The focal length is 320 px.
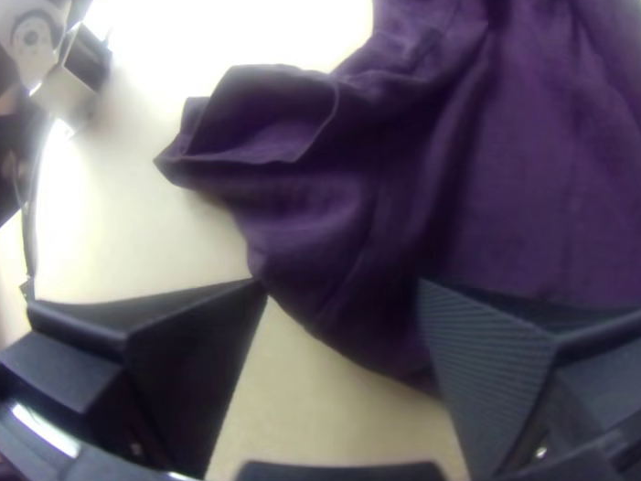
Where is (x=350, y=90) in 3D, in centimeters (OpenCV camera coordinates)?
(1.2, -6.0, 11.6)

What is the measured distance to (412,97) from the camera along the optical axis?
0.121 m

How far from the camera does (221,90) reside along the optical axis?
0.131 metres

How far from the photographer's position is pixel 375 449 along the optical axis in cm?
13.1

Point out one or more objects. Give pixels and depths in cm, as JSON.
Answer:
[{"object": "cloth", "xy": [553, 177], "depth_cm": 11.4}]

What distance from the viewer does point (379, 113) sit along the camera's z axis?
120mm

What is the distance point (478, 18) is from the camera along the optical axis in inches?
4.97

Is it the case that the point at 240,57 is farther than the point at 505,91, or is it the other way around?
the point at 240,57

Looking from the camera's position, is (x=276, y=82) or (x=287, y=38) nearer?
(x=276, y=82)

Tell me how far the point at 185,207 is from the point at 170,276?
0.041 m

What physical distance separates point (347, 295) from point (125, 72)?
26.6cm

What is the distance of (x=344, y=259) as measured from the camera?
112 millimetres

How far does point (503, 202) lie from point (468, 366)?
0.079m

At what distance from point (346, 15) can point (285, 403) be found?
0.780ft

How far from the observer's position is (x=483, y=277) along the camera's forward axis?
0.117 metres

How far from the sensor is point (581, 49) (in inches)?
4.45

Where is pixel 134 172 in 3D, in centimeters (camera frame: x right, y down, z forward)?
(-12.9, -4.3, 18.5)
